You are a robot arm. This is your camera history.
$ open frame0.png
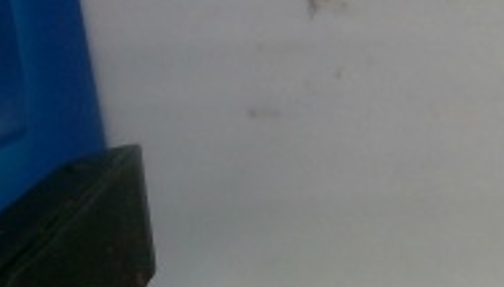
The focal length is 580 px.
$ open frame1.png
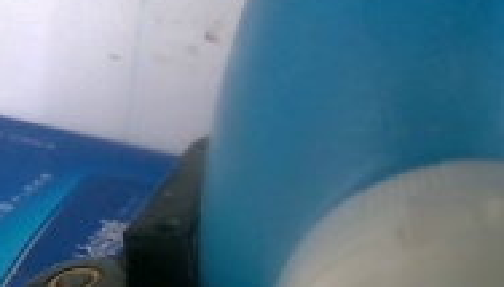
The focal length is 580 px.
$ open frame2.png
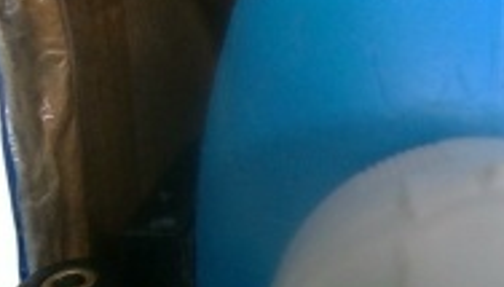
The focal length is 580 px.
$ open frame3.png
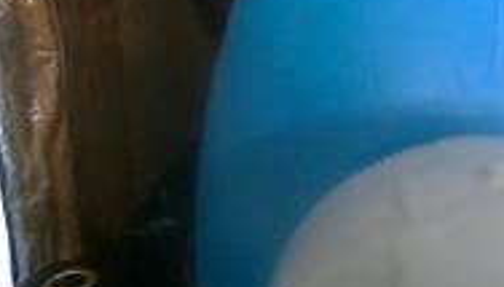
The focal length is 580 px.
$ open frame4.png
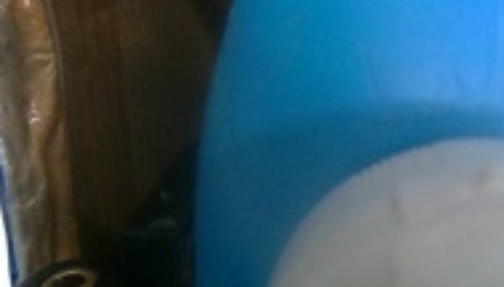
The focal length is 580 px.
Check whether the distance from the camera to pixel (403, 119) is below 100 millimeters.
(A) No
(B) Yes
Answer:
(B) Yes
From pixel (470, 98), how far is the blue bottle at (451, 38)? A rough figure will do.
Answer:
8 millimeters
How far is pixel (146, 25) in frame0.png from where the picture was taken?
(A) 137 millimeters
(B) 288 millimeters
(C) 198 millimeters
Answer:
(C) 198 millimeters
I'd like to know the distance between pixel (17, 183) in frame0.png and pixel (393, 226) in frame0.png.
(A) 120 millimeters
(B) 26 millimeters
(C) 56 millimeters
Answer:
(A) 120 millimeters
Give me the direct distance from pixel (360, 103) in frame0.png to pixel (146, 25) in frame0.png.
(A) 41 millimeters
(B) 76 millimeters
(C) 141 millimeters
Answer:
(B) 76 millimeters
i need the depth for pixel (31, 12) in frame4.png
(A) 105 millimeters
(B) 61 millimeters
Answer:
(B) 61 millimeters
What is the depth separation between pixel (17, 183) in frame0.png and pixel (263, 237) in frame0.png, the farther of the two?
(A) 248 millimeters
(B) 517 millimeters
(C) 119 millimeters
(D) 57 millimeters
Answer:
(D) 57 millimeters
